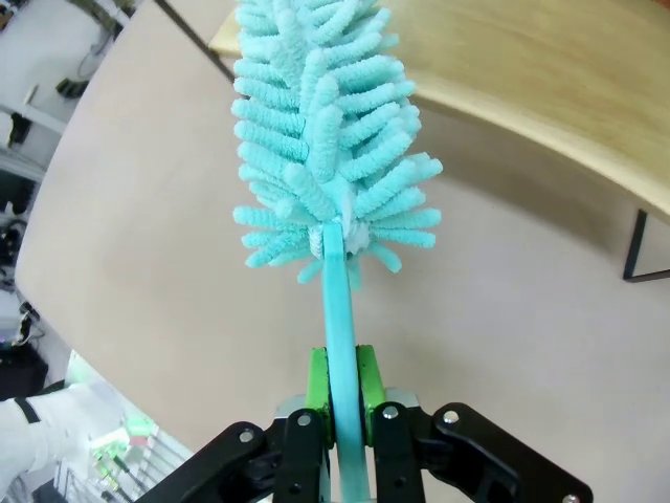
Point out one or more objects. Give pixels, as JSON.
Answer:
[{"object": "fluffy duster", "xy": [326, 137]}]

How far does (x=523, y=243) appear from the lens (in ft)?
1.068

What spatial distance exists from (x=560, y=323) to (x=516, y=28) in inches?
10.20

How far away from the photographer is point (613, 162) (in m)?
0.167

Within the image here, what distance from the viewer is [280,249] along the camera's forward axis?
0.153 metres

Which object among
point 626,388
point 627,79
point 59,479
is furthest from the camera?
point 59,479

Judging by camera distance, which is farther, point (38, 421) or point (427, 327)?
point (38, 421)

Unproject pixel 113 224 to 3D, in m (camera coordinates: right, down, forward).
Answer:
(-0.293, -0.044, 0.439)

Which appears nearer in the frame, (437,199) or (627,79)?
(627,79)

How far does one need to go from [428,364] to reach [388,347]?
41 mm

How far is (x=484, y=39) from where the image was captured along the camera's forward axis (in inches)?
7.60

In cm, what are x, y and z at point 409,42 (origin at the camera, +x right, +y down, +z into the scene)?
(4.6, -13.3, 20.3)

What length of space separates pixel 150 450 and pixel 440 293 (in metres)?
0.558

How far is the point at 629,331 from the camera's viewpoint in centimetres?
28.8

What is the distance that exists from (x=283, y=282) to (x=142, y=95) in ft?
1.148

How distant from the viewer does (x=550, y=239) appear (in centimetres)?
32.0

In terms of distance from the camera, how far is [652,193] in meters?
0.159

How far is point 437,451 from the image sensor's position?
0.092 meters
